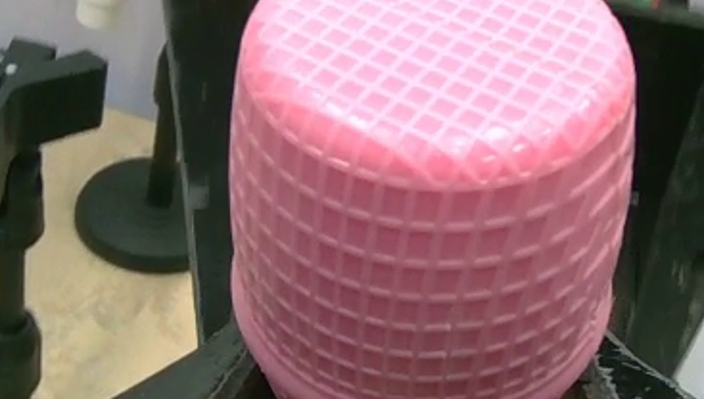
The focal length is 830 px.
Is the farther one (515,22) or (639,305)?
(639,305)

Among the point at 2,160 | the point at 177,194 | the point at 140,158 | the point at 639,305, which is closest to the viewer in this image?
the point at 639,305

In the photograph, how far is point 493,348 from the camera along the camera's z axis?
86 mm

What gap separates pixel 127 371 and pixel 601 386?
1.542 ft

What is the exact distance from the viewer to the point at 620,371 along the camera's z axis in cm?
9.9

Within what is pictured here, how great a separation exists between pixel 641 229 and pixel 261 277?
0.312 ft

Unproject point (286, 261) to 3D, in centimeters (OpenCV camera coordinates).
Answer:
(-0.6, 0.6, 8.6)

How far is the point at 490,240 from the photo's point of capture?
3.05 inches

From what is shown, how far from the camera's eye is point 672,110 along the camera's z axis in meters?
0.151

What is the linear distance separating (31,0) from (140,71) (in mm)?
99

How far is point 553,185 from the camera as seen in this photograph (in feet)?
0.249

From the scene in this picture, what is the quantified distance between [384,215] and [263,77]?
1.8 cm

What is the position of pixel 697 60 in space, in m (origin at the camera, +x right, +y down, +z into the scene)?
(0.065, -0.026, 0.148)

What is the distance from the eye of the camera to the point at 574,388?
4.06 inches

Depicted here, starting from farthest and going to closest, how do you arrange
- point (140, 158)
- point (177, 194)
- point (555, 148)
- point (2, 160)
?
point (140, 158), point (177, 194), point (2, 160), point (555, 148)

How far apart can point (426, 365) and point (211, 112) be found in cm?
9.4

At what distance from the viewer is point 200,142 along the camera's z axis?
0.170 metres

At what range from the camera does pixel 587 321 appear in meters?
0.094

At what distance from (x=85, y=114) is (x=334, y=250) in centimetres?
23.4

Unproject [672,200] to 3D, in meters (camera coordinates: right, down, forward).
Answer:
(0.062, 0.000, 0.153)

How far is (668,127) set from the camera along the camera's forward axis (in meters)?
0.152

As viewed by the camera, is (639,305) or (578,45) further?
(639,305)
